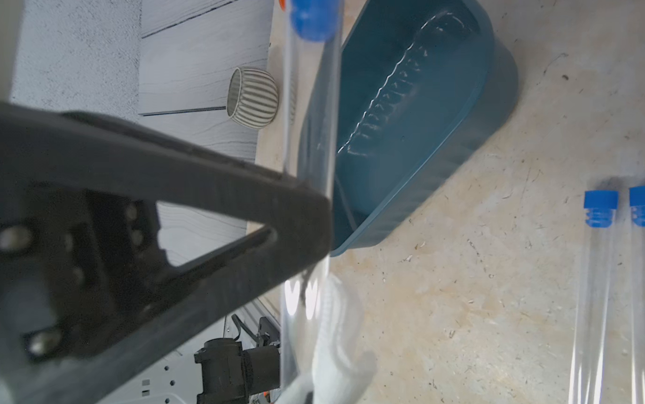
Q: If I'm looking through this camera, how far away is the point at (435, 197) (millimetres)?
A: 292 mm
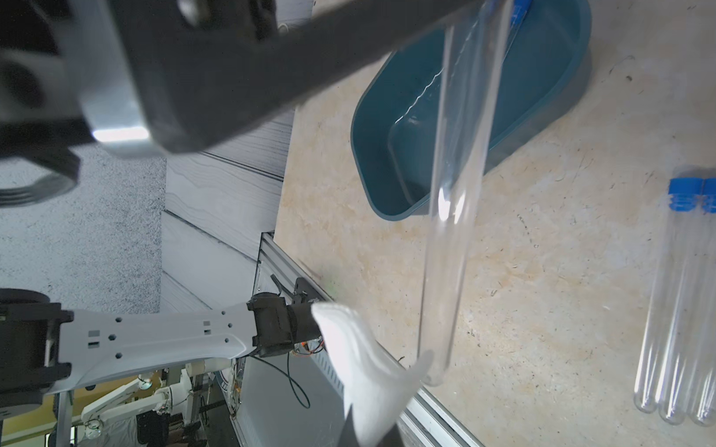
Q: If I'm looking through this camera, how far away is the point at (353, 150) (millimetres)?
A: 375 mm
